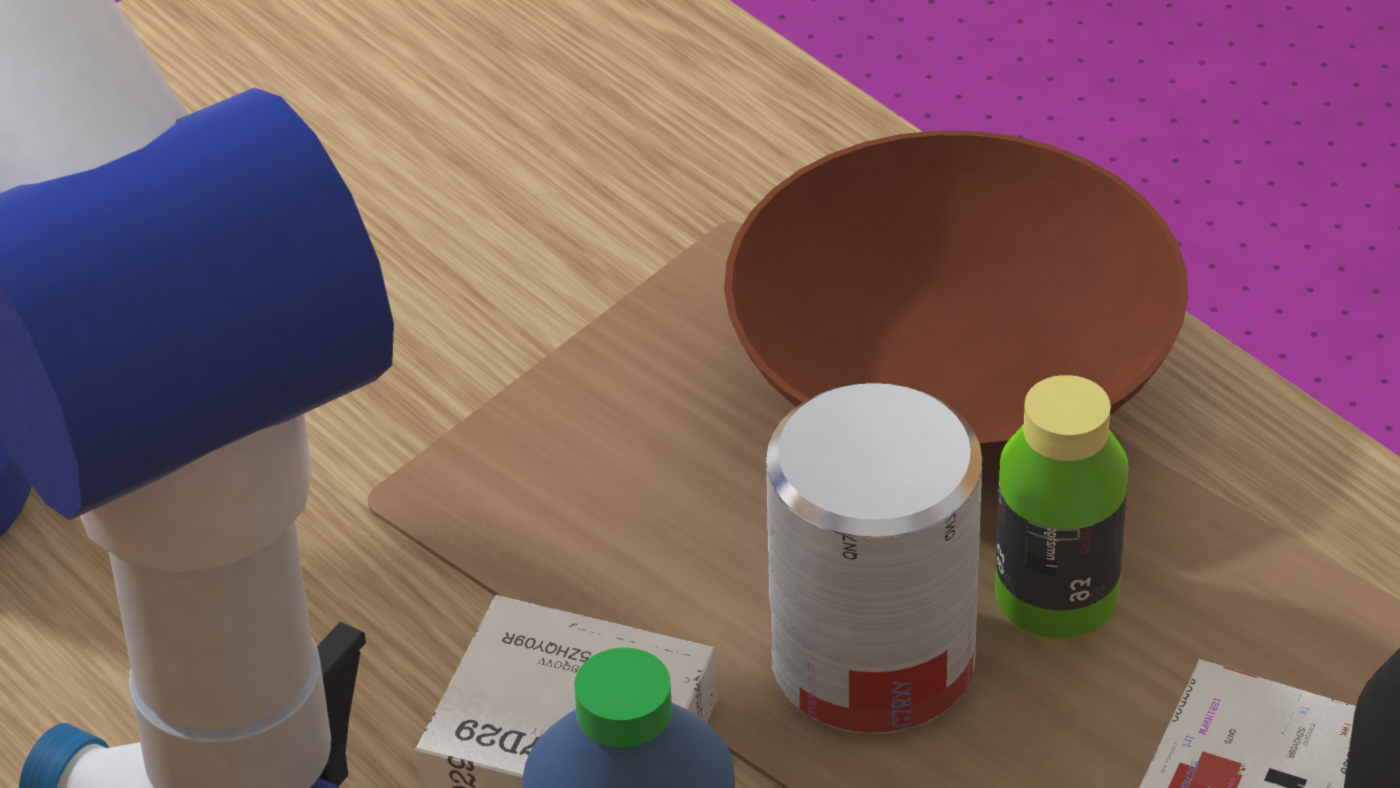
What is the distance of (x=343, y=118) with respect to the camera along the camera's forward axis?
1592 millimetres

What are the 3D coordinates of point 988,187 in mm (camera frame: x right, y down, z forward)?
(116, -83, 1499)

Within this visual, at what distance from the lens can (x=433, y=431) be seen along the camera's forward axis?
145.5cm

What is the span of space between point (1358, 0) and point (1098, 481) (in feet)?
6.18

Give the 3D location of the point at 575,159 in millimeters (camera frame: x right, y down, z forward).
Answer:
(-52, -98, 1569)

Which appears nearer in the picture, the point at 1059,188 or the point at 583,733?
the point at 583,733

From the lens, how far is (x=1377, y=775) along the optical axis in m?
1.07

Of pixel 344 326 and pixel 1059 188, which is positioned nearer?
pixel 344 326

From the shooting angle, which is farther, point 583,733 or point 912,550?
point 912,550

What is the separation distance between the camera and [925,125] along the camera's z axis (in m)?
3.02

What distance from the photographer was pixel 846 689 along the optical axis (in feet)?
4.31

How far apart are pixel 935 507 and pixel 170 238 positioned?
374 millimetres

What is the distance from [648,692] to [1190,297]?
5.781 feet

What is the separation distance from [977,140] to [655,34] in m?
0.19

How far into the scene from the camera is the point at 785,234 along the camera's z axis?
4.846 ft

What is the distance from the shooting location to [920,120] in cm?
302.6

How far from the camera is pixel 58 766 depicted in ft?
3.88
